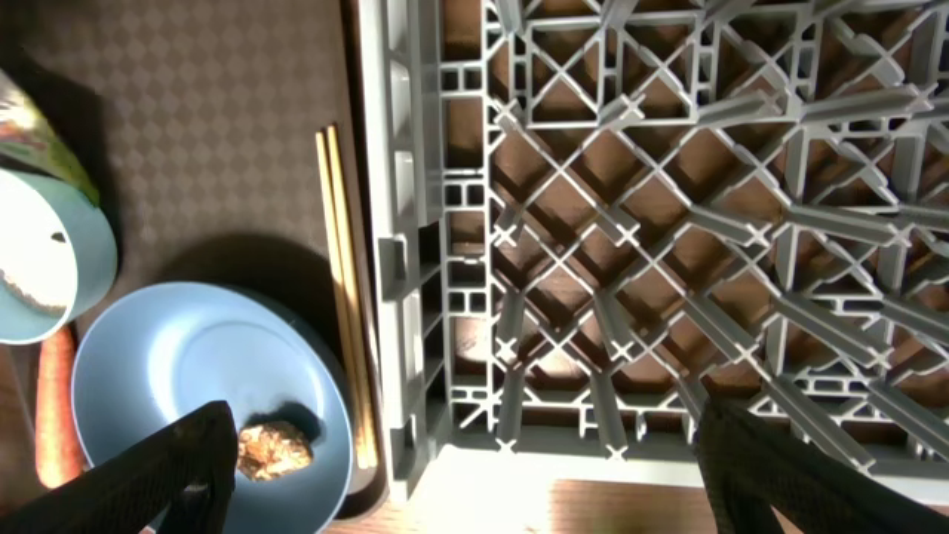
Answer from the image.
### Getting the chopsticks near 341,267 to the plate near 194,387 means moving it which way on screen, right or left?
Left

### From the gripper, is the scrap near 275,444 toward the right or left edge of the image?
Left

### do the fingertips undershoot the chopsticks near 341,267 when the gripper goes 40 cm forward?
Nope

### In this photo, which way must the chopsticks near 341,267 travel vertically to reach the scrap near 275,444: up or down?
Down

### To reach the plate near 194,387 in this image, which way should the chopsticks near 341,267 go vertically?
Down

